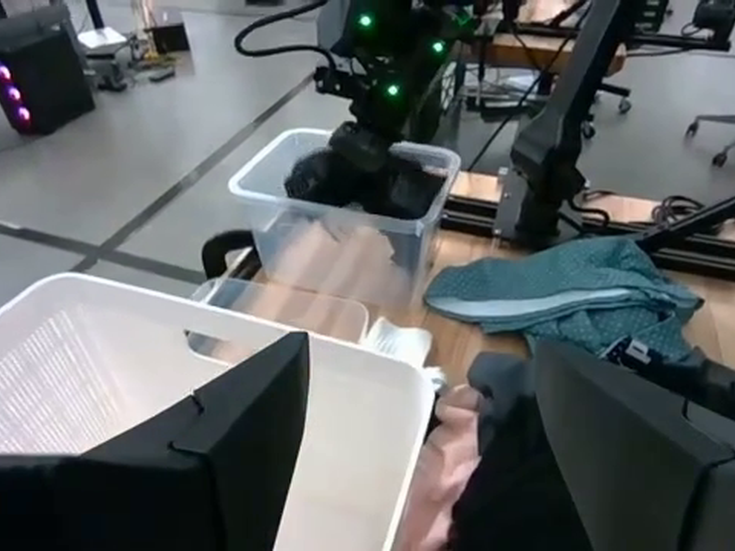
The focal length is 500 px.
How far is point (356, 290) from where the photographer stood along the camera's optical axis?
65.0cm

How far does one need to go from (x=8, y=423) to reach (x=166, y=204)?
2.26 meters

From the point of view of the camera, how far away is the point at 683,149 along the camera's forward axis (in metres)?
2.88

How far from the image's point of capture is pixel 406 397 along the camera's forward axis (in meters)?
0.31

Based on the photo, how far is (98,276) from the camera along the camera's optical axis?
2.03 meters

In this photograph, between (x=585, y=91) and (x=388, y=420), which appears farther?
(x=585, y=91)

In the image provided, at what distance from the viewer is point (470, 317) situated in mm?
614

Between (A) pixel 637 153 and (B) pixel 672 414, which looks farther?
(A) pixel 637 153

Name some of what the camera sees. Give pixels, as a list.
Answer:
- clear tub (268, 193)

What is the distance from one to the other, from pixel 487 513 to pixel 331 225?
1.102 ft

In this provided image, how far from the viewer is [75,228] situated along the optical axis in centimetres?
230.6

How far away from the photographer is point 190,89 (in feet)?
11.84

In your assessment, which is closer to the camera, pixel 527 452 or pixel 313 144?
pixel 527 452

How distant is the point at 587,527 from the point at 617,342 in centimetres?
49.0

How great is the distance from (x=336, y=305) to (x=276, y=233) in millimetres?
119

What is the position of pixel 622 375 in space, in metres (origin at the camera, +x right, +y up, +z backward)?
(0.044, -0.017, -0.084)

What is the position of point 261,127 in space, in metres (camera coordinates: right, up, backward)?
(-0.660, 0.917, -3.100)

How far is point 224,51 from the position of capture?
421.3 centimetres
